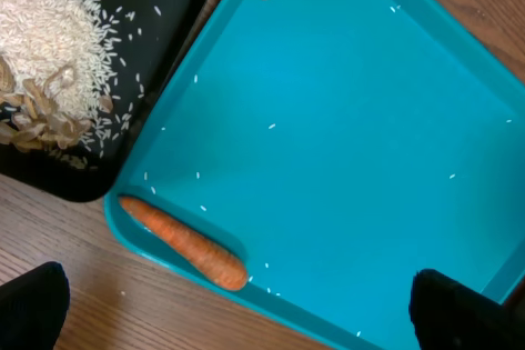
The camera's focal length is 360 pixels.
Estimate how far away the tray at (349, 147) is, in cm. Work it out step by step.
Physical size ≈ 30.1 cm
Edges: (264, 314), (454, 20)
Size in the image = √((454 − 264)² + (314 − 20)²) = 350 px
Distance from the camera = focal length × physical size ÷ size in the image = 360 × 30.1 ÷ 350 = 31.0 cm
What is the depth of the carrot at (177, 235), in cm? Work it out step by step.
Physical size ≈ 12.4 cm
Edges: (123, 197), (245, 284)
Size in the image = √((245 − 123)² + (284 − 197)²) = 150 px
Distance from the camera = focal length × physical size ÷ size in the image = 360 × 12.4 ÷ 150 = 29.8 cm
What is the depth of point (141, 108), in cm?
27.7
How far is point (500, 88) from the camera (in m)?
0.326
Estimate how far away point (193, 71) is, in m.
0.273
